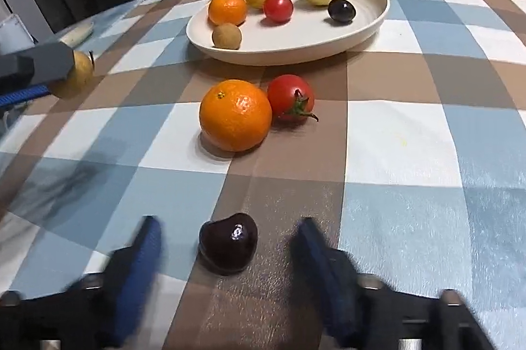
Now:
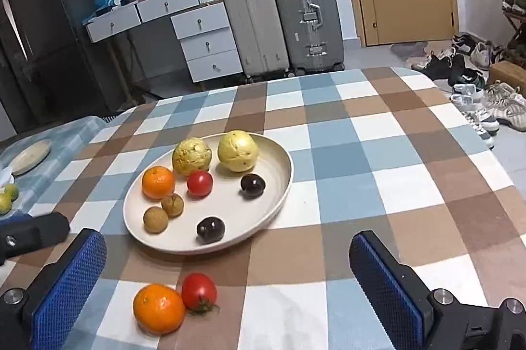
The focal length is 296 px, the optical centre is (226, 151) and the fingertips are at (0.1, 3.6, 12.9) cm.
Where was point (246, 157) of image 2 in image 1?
out of view
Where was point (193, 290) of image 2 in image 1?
[284, 91]
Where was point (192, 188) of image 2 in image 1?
[270, 12]
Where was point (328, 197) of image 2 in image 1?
[425, 34]
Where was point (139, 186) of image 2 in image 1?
[205, 13]
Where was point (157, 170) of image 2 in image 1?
out of view
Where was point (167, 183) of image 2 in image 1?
[239, 8]
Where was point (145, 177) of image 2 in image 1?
[212, 4]
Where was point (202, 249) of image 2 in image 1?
[288, 57]
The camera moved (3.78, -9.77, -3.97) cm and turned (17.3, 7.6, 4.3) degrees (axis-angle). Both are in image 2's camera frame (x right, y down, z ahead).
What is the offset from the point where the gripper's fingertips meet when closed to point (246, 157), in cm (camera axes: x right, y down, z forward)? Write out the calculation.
Same point in image 1: out of view, so can't triangulate
Depth: about 34.3 cm
Right of the camera = (x - centre x) * depth / focal length = (246 - 226) * 34.3 / 296 = 2.3 cm
Down from the camera = (y - centre y) * depth / focal length = (157 - 151) * 34.3 / 296 = 0.7 cm
From the fingertips = (right, down, depth) - fingertips = (2.3, 0.7, 34.3) - (0.1, 3.6, 12.9) = (2.2, -2.9, 21.4) cm
Between the fingers? no
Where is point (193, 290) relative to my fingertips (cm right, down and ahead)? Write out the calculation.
Same point in image 1: (284, 91)
Lens distortion: too large to triangulate
Depth: about 21.6 cm
Right of the camera: about -2.6 cm
Down from the camera: about 11.1 cm
From the fingertips = (right, down, depth) - fingertips = (-2.6, 11.1, 21.6) - (0.1, 3.6, 12.9) = (-2.7, 7.5, 8.7) cm
Between the fingers? no
